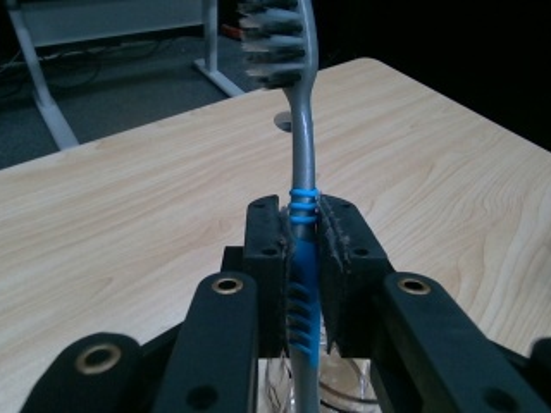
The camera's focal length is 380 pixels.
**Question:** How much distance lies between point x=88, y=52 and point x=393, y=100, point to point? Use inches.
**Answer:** 71.5 in

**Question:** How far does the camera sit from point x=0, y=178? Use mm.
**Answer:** 345 mm

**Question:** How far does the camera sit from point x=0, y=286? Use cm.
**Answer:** 27.1 cm

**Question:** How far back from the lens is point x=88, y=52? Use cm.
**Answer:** 183.8 cm

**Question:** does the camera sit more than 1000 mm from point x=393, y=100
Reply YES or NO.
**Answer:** NO

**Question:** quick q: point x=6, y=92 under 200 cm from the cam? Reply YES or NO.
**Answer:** YES

